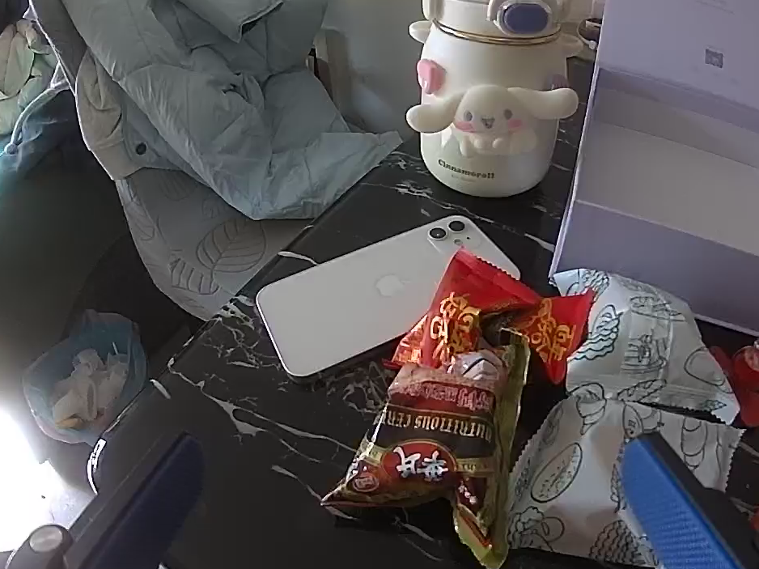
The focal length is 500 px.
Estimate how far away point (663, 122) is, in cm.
40.5
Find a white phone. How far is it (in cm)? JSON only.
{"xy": [324, 315], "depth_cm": 27.1}
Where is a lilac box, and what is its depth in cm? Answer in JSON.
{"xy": [706, 190], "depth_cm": 36.3}
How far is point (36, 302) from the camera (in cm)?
75.1
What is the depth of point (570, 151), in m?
0.400
